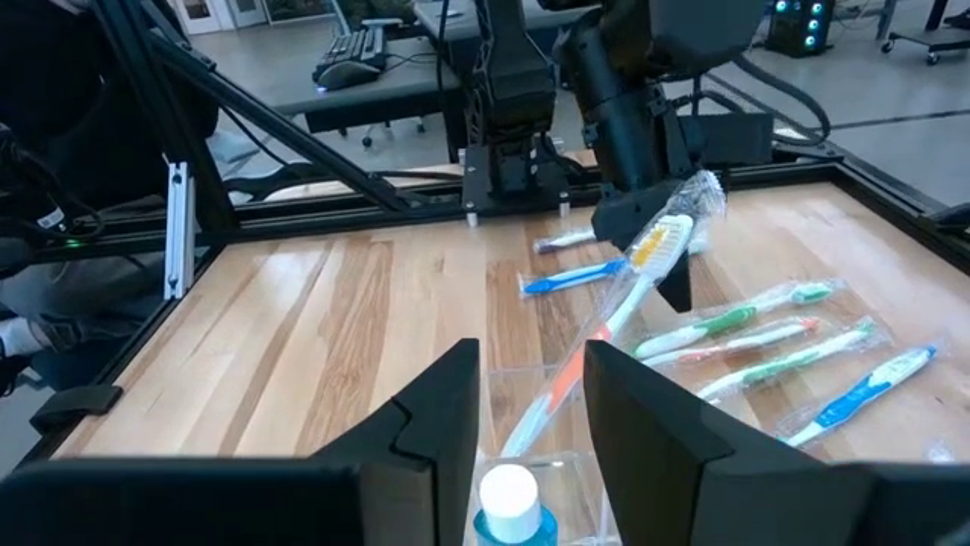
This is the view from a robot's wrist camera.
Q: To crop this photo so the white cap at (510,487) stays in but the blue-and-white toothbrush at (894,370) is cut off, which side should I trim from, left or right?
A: Right
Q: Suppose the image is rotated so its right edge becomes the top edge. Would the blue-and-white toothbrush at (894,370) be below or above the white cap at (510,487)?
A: Above
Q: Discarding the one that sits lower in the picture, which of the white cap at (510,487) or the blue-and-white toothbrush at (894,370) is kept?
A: The blue-and-white toothbrush
